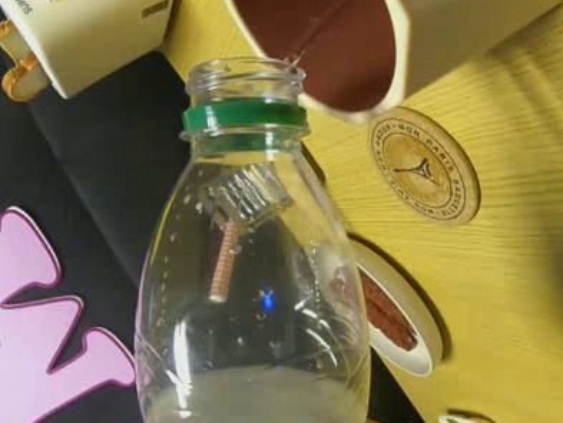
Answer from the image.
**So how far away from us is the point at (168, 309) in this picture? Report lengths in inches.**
The point at (168, 309) sits about 4.0 in away.

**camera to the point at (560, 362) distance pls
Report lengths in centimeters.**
Around 34.0 cm.

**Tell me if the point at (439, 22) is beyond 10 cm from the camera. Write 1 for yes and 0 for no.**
1

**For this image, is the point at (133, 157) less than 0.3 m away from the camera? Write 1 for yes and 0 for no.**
0

